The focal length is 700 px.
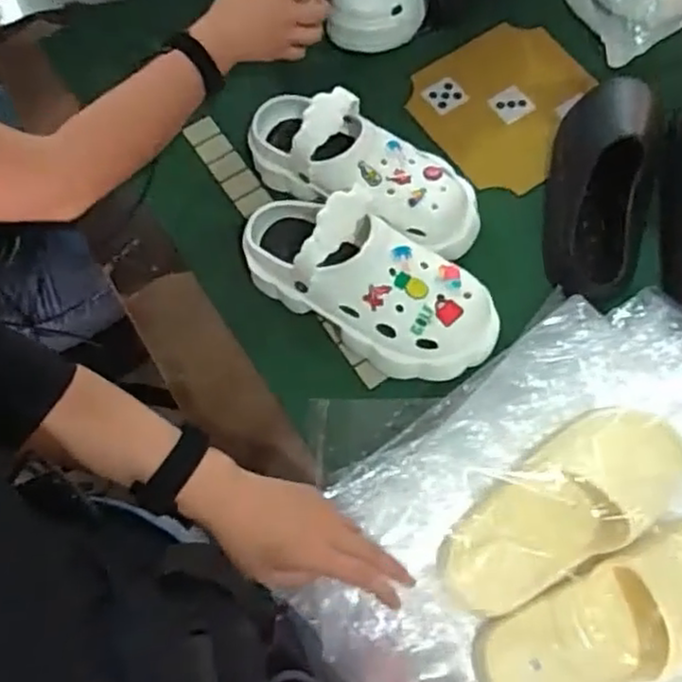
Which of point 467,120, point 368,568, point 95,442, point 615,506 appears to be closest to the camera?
point 95,442

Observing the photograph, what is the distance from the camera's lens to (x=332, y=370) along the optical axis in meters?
0.74

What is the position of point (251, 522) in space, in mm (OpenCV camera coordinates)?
(-63, 127, 488)

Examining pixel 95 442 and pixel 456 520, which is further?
pixel 456 520

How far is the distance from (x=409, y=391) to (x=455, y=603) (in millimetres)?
204

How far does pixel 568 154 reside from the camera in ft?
2.54

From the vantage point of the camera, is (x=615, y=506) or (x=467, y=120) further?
(x=467, y=120)

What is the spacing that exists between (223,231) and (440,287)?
257 millimetres

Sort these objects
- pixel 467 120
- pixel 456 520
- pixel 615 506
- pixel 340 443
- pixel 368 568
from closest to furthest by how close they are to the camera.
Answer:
1. pixel 368 568
2. pixel 615 506
3. pixel 456 520
4. pixel 340 443
5. pixel 467 120

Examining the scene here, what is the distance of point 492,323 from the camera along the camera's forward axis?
677mm

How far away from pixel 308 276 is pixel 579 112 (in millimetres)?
383

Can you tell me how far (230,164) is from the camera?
2.670ft

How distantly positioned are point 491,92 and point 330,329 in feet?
1.19

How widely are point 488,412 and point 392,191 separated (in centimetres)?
24.3

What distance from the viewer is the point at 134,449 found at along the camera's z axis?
0.46 m

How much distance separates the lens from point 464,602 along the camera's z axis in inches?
23.87

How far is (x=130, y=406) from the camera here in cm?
46.8

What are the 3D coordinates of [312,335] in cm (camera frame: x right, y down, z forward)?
(-3.0, -0.6, 74.5)

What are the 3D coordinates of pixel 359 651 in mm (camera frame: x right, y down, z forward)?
(16, 267, 601)

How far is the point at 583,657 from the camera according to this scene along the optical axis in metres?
0.56

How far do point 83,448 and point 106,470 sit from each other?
0.074 ft

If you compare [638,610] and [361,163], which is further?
[361,163]

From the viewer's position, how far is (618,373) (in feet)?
2.14
